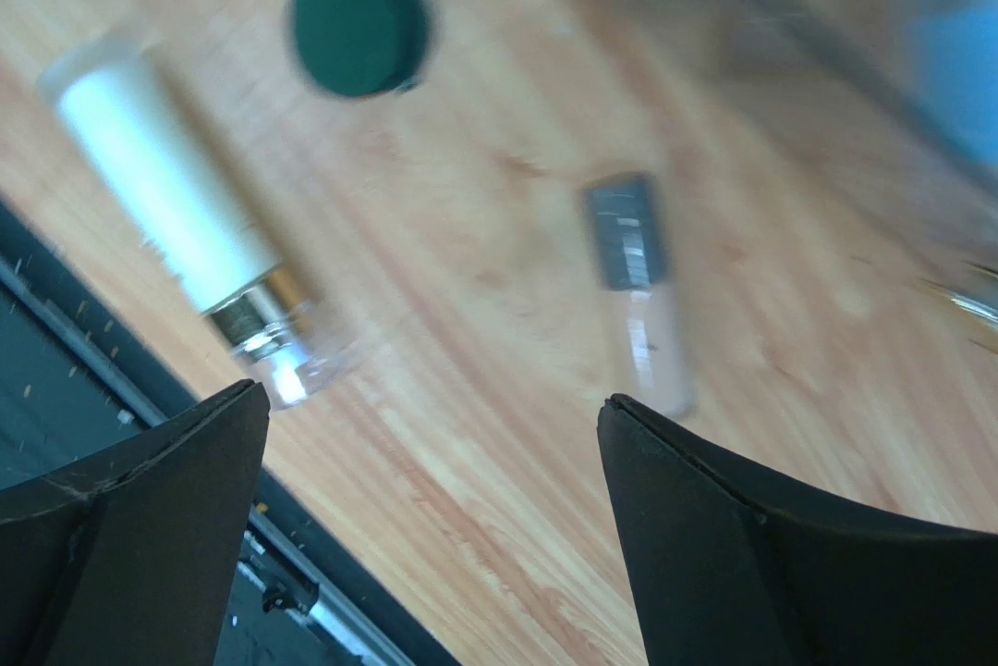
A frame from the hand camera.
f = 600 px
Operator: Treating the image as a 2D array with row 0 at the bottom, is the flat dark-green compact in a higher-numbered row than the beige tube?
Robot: Yes.
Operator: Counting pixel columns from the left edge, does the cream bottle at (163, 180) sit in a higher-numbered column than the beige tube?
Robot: No.
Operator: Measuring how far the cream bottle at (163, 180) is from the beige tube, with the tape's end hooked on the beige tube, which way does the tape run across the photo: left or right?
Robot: Left.
